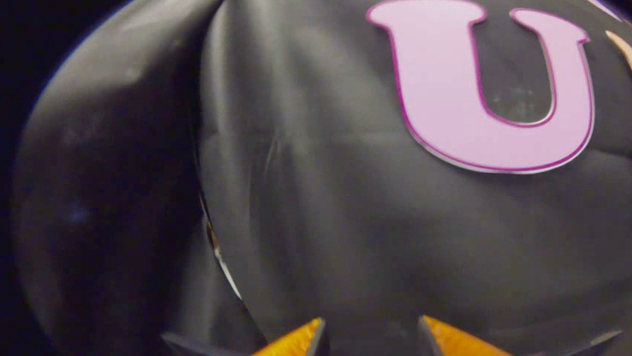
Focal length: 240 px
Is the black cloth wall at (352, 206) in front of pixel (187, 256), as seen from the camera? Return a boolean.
false
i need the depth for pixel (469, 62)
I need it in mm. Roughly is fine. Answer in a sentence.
From the viewpoint of this photo, pixel (469, 62) is 241 millimeters away.
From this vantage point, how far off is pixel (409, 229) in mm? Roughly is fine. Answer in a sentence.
From where the picture was taken, pixel (409, 229) is about 323 millimeters away.
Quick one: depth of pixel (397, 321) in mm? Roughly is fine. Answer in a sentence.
The distance from the camera to pixel (397, 321) is 326 millimeters.
